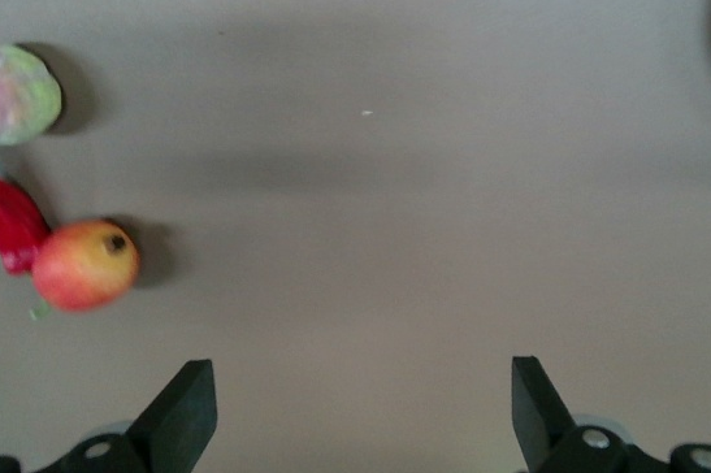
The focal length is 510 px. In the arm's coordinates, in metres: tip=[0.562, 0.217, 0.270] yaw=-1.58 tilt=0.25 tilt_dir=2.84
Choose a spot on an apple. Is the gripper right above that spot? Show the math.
Apple: pixel (86, 265)
Where the gripper would land: (404, 141)
Offset right in the picture ~ -0.257 m
Offset up in the picture ~ -0.089 m
Picture right, in the arm's axes = (cos(yaw), sin(yaw)) = (cos(-1.58), sin(-1.58)) = (-0.009, -1.000)
Picture up, in the arm's axes = (-sin(yaw), cos(yaw)) = (1.000, -0.009)
Move = offset right * picture right + offset up * picture up = -0.257 * (-0.009, -1.000) + (-0.089) * (1.000, -0.009) = (-0.087, 0.258) m
New position = tip + move = (0.562, 0.217) + (-0.087, 0.258) = (0.475, 0.475) m
Distance to move = sqrt((-0.087)**2 + 0.258**2) = 0.272 m
Lined up (within 0.02 m)? 0.272 >= 0.02, so no
